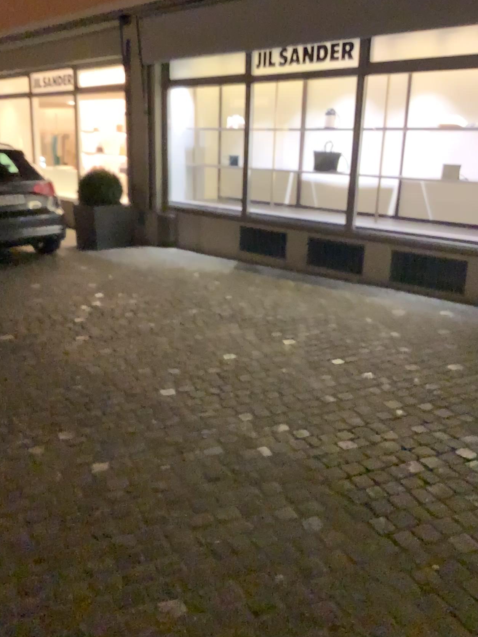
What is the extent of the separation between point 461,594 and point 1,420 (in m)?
2.34

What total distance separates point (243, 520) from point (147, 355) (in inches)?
77.9

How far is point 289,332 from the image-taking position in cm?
456

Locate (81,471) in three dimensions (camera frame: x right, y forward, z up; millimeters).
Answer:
(-687, 2689, -670)

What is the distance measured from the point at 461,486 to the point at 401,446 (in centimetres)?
39

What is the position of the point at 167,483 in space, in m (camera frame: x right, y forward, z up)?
(-0.30, 2.60, -0.70)

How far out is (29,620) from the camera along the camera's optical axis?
1.85m

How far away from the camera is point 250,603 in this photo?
192 centimetres

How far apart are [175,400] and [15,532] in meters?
1.29

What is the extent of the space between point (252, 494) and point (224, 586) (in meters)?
0.55

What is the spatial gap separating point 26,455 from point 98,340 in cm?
164

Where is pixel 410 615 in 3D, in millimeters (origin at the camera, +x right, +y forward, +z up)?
(519, 1872, -901)

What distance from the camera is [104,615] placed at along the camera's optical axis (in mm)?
1876

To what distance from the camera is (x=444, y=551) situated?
216 centimetres

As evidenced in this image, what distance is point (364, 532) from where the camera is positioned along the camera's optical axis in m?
2.27

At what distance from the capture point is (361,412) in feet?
10.7

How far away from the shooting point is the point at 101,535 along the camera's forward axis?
2.25 metres

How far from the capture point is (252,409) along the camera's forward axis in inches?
131
